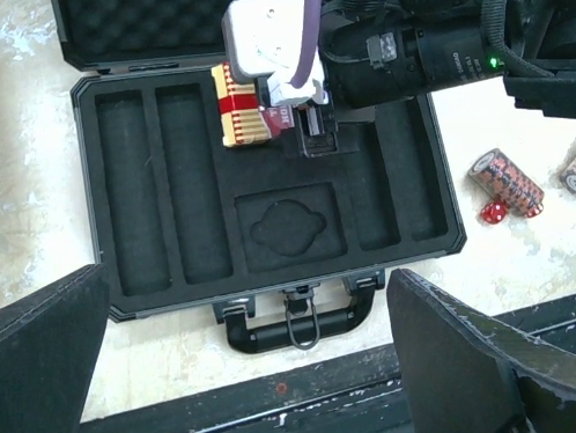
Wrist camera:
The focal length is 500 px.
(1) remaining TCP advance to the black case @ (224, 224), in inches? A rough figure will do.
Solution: 7
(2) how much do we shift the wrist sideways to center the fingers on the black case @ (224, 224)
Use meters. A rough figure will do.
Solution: left by 0.04
